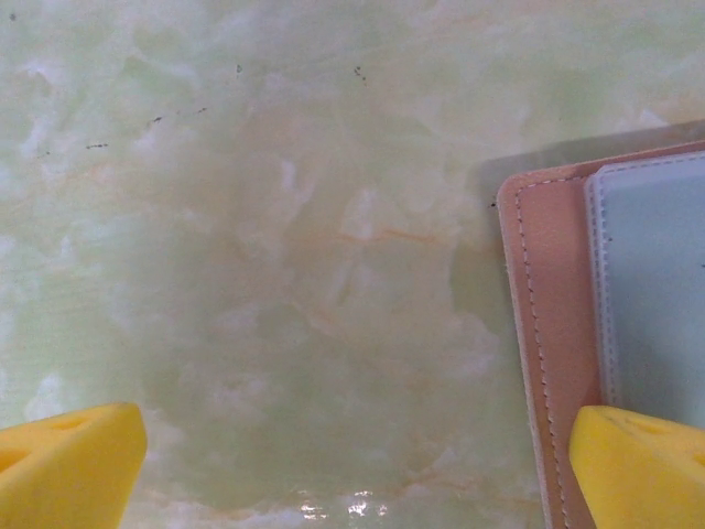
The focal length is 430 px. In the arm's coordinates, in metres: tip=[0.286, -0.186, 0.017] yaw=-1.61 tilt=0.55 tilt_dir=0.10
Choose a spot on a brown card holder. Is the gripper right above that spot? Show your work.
Brown card holder: at (540, 203)
Spot straight below the gripper: (359, 393)
Offset right in the image ~ 0.038 m
Offset up in the image ~ 0.043 m
Image right, in the arm's axes = (cos(yaw), sin(yaw)) = (cos(-1.61), sin(-1.61)) = (-0.039, -0.999)
Image up, in the arm's axes = (-sin(yaw), cos(yaw)) = (0.999, -0.039)
Move = offset right * image right + offset up * image up = 0.038 * (-0.039, -0.999) + 0.043 * (0.999, -0.039) = (0.041, -0.040) m
Goal = tip + move = (0.286, -0.186) + (0.041, -0.040) = (0.327, -0.226) m
Distance to move = sqrt(0.041**2 + (-0.040)**2) = 0.057 m
Lined up (within 0.02 m)? 0.057 >= 0.02, so no
